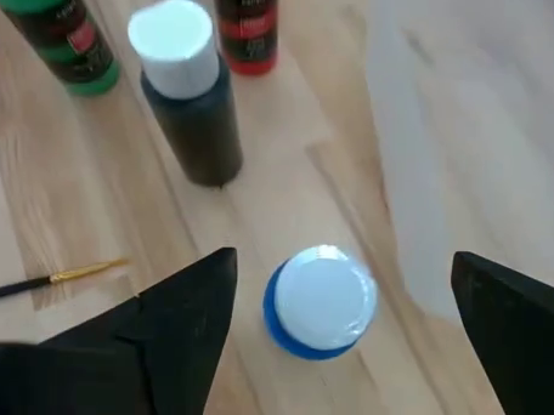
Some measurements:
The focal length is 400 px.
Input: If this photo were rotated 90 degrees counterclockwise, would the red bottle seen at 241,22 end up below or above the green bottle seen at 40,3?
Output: above
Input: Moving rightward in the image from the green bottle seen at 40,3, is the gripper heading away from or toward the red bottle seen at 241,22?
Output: toward
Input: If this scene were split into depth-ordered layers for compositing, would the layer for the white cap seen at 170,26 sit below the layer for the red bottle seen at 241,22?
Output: no
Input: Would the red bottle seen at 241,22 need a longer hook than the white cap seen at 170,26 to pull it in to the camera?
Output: yes
